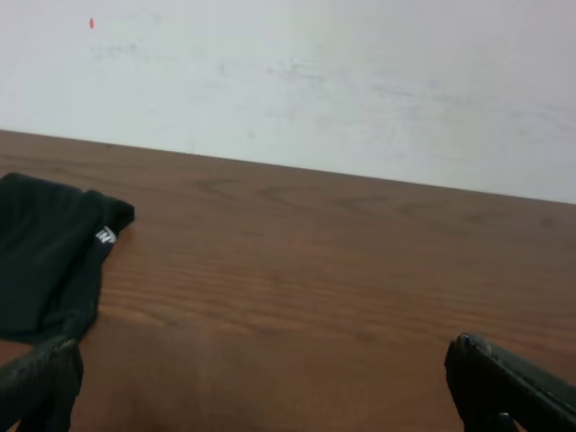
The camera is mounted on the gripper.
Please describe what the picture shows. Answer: The picture shows a dark green folded cloth with a small white tag on the left of a brown wood-grain surface, with a pale, marked surface behind it and black gripper fingers at the lower corners.
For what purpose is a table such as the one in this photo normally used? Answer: It is normally used to support objects while people work, eat or carry out other tasks.
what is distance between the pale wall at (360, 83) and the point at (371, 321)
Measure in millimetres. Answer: 343
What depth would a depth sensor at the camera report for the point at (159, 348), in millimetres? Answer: 284
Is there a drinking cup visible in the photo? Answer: No, there is not.
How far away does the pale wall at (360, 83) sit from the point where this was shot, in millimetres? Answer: 552
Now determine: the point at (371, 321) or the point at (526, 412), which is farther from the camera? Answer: point at (371, 321)
